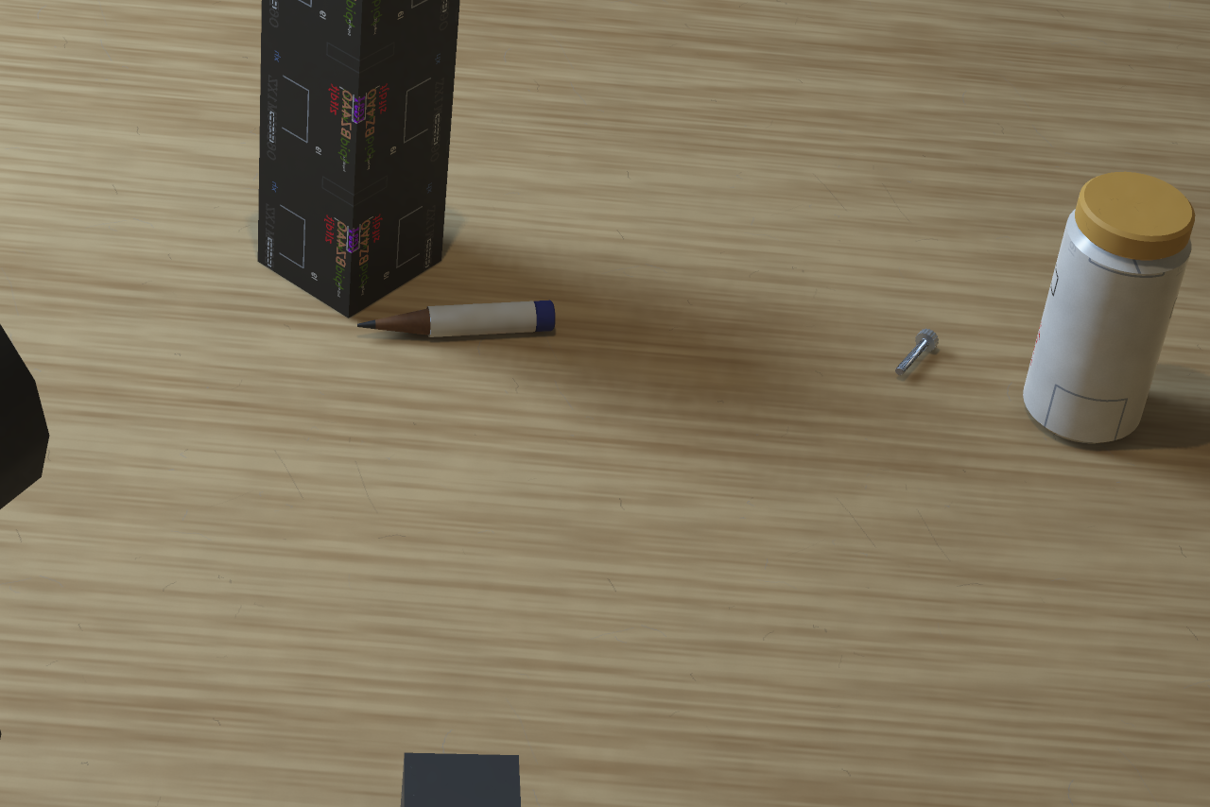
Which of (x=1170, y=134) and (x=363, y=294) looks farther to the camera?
(x=1170, y=134)

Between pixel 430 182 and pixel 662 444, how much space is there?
0.628ft

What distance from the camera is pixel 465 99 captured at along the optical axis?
157.3 centimetres

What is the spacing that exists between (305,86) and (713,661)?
360mm

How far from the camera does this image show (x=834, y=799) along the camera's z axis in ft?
3.86

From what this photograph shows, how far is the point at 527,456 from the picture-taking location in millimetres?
1333

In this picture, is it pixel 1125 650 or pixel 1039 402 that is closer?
pixel 1125 650

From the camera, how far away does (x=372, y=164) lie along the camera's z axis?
135.1 cm

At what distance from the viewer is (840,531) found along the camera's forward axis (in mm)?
1313

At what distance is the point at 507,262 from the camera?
1.46 m

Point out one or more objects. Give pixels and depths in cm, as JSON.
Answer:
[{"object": "jar", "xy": [1109, 307], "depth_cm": 132.0}]

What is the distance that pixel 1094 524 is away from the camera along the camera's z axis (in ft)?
4.38

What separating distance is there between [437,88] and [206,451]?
22.3cm

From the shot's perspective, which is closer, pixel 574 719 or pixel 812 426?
pixel 574 719

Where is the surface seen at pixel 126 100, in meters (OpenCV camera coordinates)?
(-0.279, -0.176, 1.538)

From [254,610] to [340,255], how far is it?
231mm

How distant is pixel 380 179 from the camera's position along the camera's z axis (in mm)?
1363

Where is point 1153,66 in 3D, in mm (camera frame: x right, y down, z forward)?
(348, -214, 1676)
